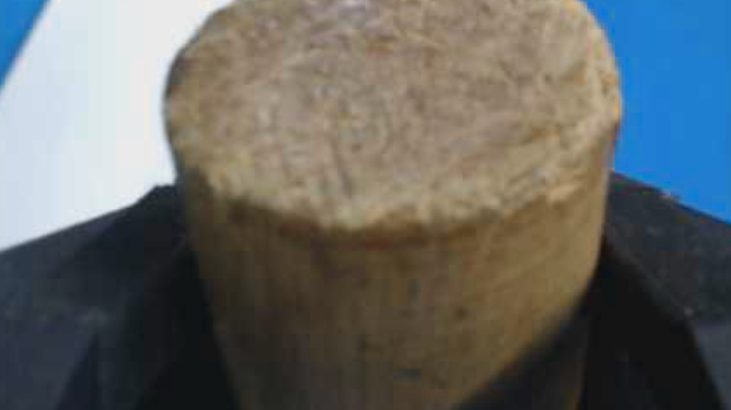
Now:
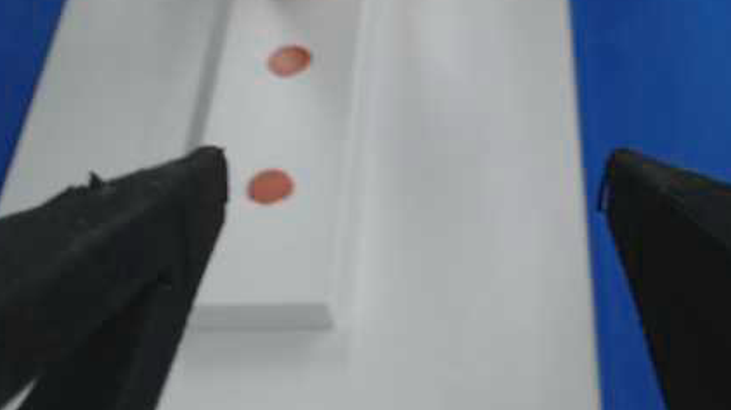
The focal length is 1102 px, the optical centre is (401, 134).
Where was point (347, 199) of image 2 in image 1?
out of view
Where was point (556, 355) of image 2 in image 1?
out of view
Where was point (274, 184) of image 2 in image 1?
out of view
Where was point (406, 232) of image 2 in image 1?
out of view
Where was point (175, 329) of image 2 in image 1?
on the gripper
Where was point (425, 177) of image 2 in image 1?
out of view
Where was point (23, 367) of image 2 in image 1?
on the gripper
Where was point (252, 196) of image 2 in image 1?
out of view
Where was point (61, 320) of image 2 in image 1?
on the gripper
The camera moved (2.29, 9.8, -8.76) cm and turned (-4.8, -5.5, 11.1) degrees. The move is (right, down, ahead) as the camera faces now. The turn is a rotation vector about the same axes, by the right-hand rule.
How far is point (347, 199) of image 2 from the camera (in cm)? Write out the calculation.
In image 1: out of view, so can't triangulate
Estimated depth: about 39.6 cm
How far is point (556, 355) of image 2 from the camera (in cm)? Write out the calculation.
In image 1: out of view, so can't triangulate
Estimated depth: about 36.1 cm
